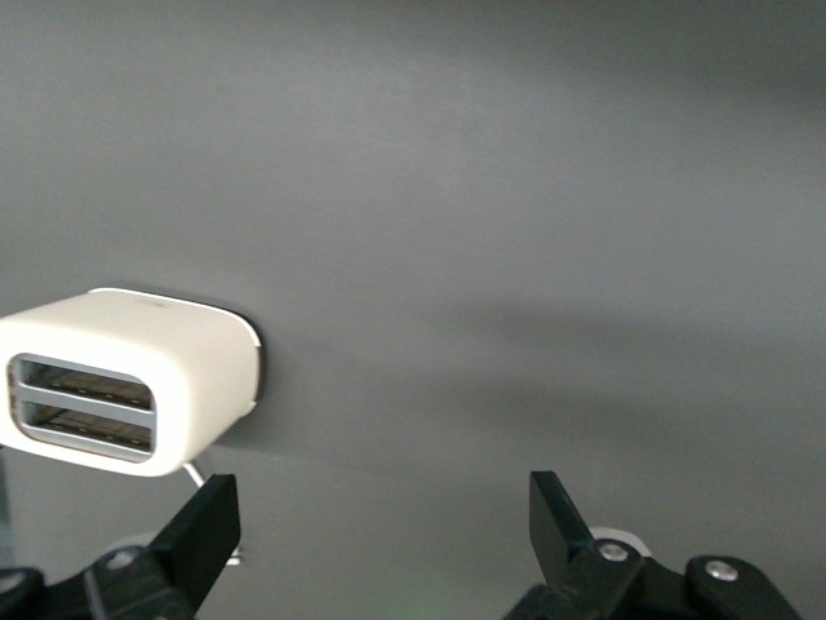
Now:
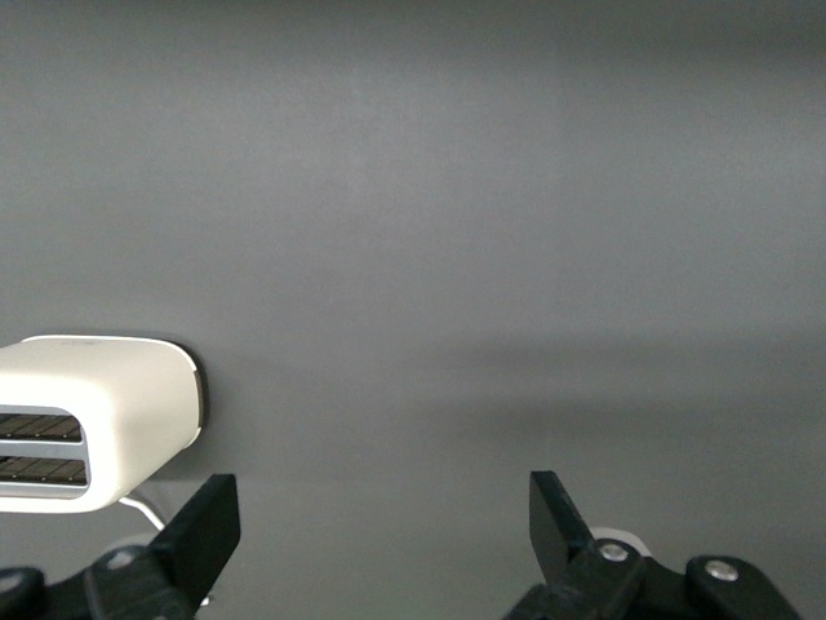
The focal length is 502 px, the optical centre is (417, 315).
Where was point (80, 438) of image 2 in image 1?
[150, 406]
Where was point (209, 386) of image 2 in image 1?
[268, 361]
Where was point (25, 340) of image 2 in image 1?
[94, 291]
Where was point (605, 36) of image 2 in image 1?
[748, 65]
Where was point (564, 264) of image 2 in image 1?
[651, 300]
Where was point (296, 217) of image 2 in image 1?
[381, 209]
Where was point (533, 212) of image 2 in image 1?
[630, 242]
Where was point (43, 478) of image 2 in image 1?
[109, 436]
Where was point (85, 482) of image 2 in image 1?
[150, 448]
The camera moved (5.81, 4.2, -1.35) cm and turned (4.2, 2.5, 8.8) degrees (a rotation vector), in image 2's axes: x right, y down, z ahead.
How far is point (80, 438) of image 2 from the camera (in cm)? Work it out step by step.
In image 1: (150, 406)
Lens distortion: small
Without the rotation = (150, 406) rotated by (-4.2, -2.5, -8.8) degrees = (137, 491)
Shift in x = 137 - 80 = 57 px
Pixels from centre = 137 - 417 = -280 px
Depth = (focal length * move right - pixels from centre * move ahead) / shift = (502 * 5.81 - (-280) * (-1.35)) / 57 = (2916.62 - 378) / 57 = 2538.62 / 57 = 44.5 cm
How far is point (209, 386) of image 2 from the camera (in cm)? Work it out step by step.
In image 1: (268, 361)
Lens distortion: small
Without the rotation = (268, 361) rotated by (-4.2, -2.5, -8.8) degrees = (254, 424)
Shift in x = 254 - 209 = 45 px
Pixels from centre = 254 - 417 = -163 px
Depth = (focal length * move right - pixels from centre * move ahead) / shift = (502 * 5.81 - (-163) * (-1.35)) / 45 = (2916.62 - 220.05) / 45 = 2696.57 / 45 = 59.9 cm
